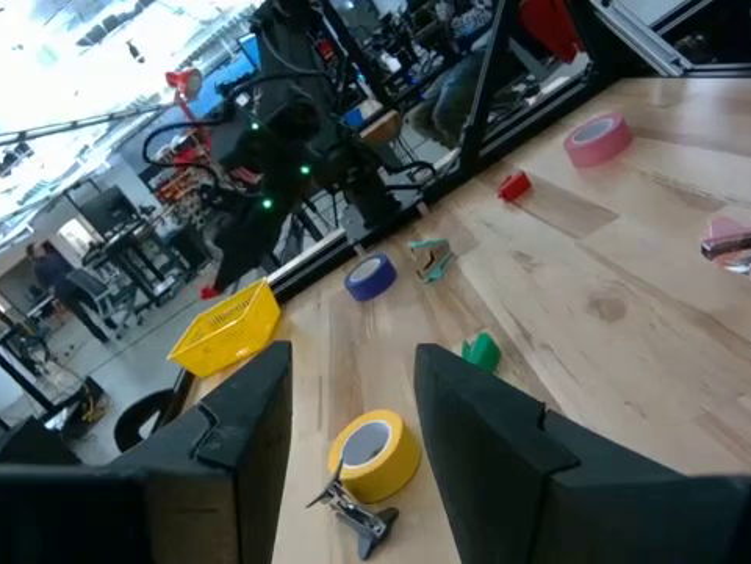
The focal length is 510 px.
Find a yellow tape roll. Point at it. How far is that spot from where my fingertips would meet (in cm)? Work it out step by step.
Where the fingertips would meet: pixel (362, 376), depth ≈ 11.0 cm
Yellow tape roll: pixel (376, 445), depth ≈ 35.0 cm
Forward = object depth - fingertip depth = 35.0 - 11.0 = 24.0 cm
Right of the fingertips ≈ 3.2 cm
Down from the fingertips ≈ 9.0 cm
Total distance = √(forward² + right² + down²) = √(24.0² + 3.2² + 9.0²) = 25.8 cm
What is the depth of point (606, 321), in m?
0.34
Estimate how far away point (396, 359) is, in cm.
46.5
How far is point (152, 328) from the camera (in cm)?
431.0
